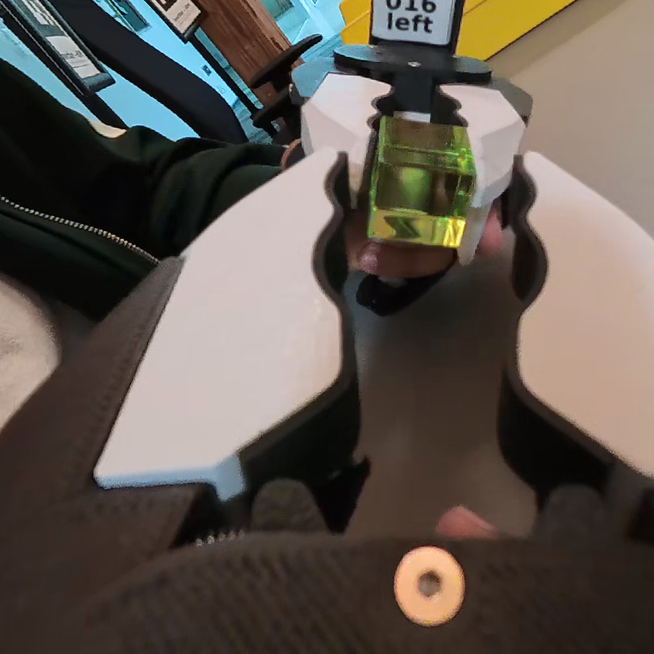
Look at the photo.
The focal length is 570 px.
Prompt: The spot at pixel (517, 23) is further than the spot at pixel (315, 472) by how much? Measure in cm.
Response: about 38.3 cm

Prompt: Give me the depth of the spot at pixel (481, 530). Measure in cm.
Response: about 20.2 cm

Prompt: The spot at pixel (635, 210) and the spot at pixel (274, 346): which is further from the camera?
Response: the spot at pixel (635, 210)

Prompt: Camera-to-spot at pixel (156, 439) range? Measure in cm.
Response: about 7.6 cm

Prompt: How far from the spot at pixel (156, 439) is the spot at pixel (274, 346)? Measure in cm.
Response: about 1.7 cm

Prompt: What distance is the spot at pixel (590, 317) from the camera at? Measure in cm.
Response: about 8.0 cm

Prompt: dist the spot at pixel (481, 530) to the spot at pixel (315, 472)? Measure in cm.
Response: about 13.8 cm

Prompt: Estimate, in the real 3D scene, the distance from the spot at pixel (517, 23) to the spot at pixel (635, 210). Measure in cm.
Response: about 32.1 cm

